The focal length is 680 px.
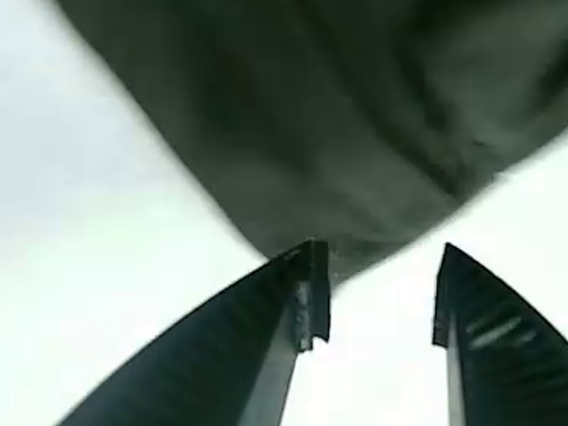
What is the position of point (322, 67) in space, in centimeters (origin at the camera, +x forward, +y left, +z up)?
(13.9, -0.8, 3.0)

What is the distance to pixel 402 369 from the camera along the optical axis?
17.3 centimetres

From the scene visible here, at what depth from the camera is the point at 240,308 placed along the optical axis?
0.371 ft

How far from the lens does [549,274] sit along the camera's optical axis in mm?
161

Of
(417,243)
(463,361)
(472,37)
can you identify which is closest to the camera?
(463,361)

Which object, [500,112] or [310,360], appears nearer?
[500,112]

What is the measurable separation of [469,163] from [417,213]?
0.016 metres

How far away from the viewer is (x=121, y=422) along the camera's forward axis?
0.089m

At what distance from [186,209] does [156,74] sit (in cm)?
3.1

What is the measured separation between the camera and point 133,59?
0.139 metres

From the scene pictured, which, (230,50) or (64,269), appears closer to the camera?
(230,50)

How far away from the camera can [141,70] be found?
14.0cm

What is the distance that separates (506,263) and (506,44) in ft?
0.176

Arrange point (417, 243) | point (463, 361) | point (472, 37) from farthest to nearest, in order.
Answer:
point (417, 243) > point (472, 37) > point (463, 361)

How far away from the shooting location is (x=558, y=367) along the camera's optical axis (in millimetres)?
93

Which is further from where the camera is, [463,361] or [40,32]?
[40,32]

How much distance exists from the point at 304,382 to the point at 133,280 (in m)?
0.049

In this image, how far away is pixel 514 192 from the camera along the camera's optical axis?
0.151 m

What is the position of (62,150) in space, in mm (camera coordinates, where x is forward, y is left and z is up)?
(148, 46, 13)

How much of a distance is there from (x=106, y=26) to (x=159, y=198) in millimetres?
38

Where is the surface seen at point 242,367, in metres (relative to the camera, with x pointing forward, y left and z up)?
(0.100, 0.006, -0.022)

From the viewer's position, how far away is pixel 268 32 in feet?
0.447

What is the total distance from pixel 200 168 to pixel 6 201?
0.041 meters
